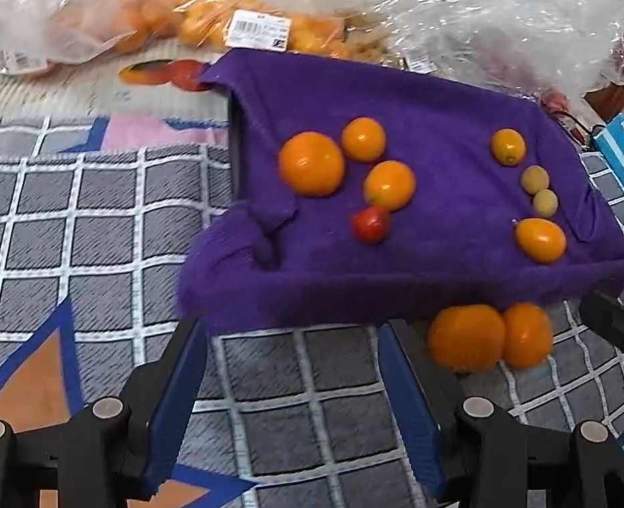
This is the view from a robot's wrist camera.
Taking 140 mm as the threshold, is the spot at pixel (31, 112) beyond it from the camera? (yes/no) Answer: Yes.
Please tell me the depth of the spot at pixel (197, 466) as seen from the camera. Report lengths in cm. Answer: 15.9 cm.
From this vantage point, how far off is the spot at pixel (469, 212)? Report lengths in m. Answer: 0.297 m.
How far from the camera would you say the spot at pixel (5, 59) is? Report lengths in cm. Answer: 22.6 cm.
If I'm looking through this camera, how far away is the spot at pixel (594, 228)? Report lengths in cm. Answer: 30.5 cm.
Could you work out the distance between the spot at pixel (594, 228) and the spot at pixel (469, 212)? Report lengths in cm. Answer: 13.3 cm.
